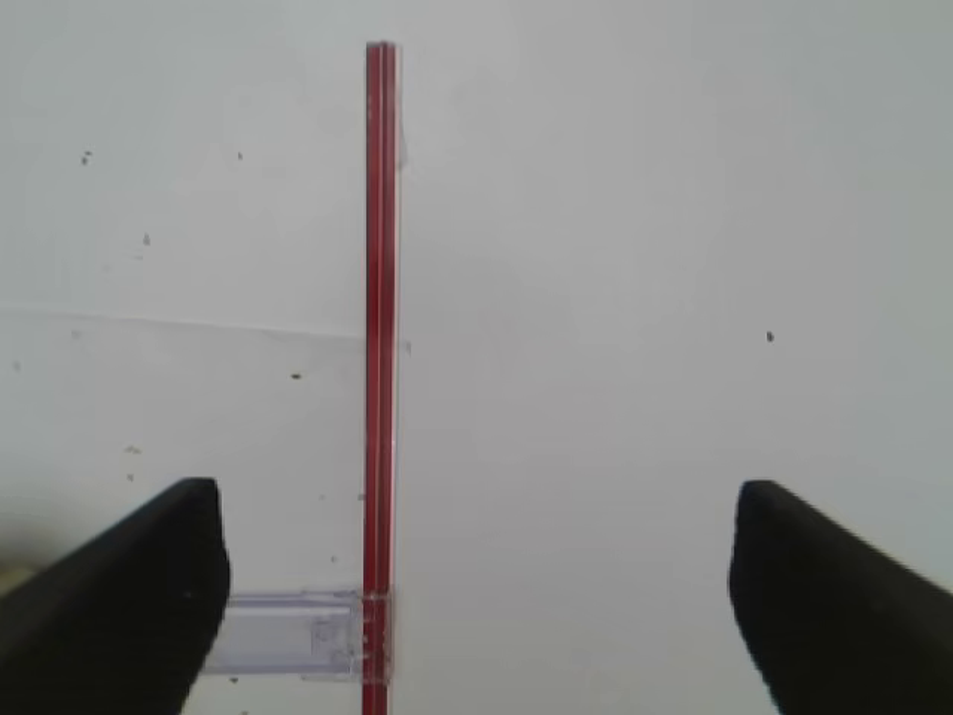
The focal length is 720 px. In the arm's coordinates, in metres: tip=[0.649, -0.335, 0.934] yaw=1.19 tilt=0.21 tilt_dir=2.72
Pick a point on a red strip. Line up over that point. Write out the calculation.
Red strip: pixel (381, 373)
Spot straight below the gripper: (472, 349)
Error right in the image ≈ -0.035 m
Error up in the image ≈ -0.010 m
Image right, in the arm's axes = (cos(yaw), sin(yaw)) = (cos(1.19), sin(1.19)) = (0.372, 0.928)
Image up, in the arm's axes = (-sin(yaw), cos(yaw)) = (-0.928, 0.372)
Move = error right × image right + error up × image up = -0.035 × (0.372, 0.928) + (-0.010) × (-0.928, 0.372) = (-0.004, -0.036) m
Target = tip + move = (0.649, -0.335) + (-0.004, -0.036) = (0.645, -0.371) m
Length of the move = √((-0.004)² + (-0.036)²) = 0.036 m
Lined up to begin with (within 0.02 m)? 0.036 ≥ 0.02, so no
